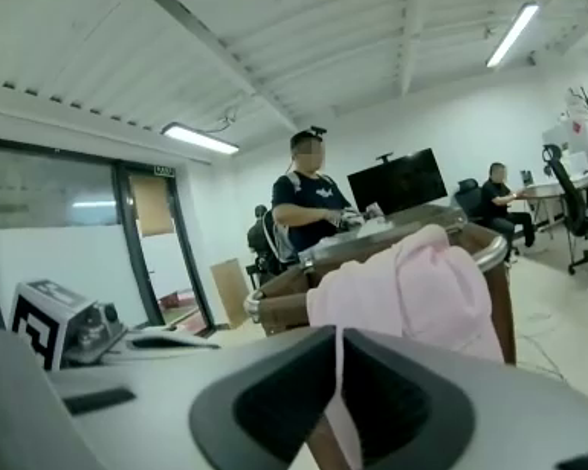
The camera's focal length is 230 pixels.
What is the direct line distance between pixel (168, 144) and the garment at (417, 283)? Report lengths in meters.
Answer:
3.72 meters.
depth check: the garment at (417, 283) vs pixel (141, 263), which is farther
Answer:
Pixel (141, 263).
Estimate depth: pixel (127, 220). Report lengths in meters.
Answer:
2.79 meters.
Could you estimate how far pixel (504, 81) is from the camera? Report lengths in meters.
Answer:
2.25 meters.
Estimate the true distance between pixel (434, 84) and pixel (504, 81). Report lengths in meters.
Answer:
1.26 meters.
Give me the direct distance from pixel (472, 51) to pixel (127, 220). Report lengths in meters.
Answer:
5.27 meters.
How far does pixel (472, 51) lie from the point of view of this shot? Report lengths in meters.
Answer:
2.02 meters.
